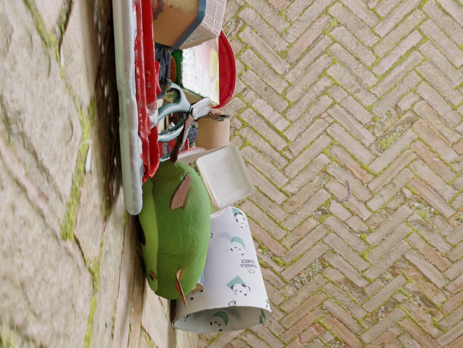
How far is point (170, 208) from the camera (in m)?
0.51
